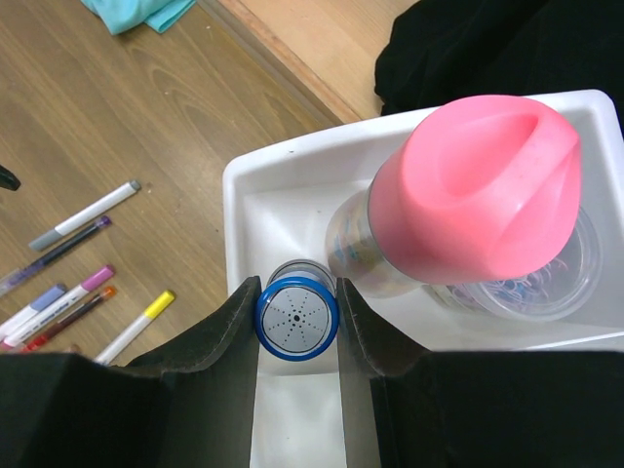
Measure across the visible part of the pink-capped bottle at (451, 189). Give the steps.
Physical size: about 3.9 cm
Edge pixels: (440, 108), (465, 282)
Size in pixels = sqrt((465 - 440)^2 + (282 - 108)^2) = 176 px
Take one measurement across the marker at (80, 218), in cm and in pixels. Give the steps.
Physical size: about 12.5 cm
Edge pixels: (32, 248), (138, 183)
Size in pixels = sqrt((138 - 32)^2 + (248 - 183)^2) = 124 px
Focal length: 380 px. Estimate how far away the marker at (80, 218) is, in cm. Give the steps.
Depth = focal length * physical size / size in pixels = 380 * 12.5 / 124 = 38.3 cm
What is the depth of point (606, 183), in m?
0.153
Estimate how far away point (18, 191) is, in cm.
40.1
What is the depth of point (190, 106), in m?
0.425
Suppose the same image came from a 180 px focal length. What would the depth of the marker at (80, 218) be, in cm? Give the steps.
Depth = focal length * physical size / size in pixels = 180 * 12.5 / 124 = 18.1 cm
